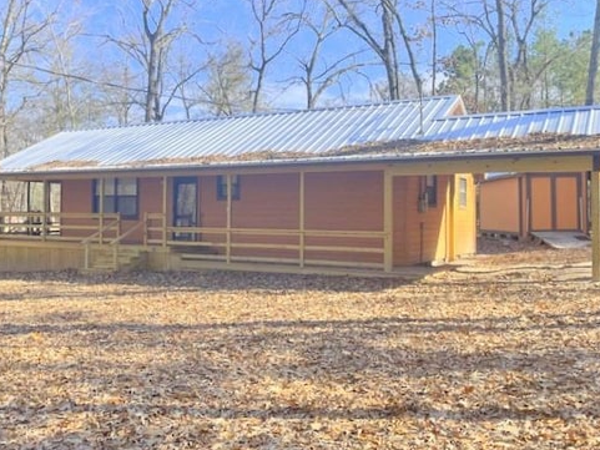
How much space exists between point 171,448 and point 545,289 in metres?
8.51

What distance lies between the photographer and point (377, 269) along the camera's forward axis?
13494 mm

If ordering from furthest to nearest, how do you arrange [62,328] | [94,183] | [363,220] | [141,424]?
[94,183]
[363,220]
[62,328]
[141,424]

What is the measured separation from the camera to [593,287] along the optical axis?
10.8 meters

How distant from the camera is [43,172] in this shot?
53.6ft

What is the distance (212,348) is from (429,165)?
6840 millimetres

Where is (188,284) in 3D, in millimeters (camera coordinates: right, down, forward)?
(-2446, 1315, 13065)

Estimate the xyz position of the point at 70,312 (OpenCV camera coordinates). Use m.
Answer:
(-3.82, 1.45, 9.78)

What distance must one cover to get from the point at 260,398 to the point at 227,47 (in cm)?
3092

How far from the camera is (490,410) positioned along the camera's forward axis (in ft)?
15.9

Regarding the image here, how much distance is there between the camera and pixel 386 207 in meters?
12.7

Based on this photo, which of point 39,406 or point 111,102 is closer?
point 39,406

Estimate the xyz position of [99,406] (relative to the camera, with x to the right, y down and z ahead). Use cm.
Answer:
(-171, 155, 502)

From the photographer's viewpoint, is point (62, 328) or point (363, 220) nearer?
point (62, 328)

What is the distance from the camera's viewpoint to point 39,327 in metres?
8.49

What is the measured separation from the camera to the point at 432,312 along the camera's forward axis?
360 inches

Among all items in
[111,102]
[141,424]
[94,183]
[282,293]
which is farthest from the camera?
[111,102]

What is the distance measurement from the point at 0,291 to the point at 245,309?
6248 mm

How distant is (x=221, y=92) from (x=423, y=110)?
2078 centimetres

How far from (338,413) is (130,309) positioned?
6.05m

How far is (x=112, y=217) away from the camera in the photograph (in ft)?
54.3

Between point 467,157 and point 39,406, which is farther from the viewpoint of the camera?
point 467,157

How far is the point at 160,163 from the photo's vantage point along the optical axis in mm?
15159
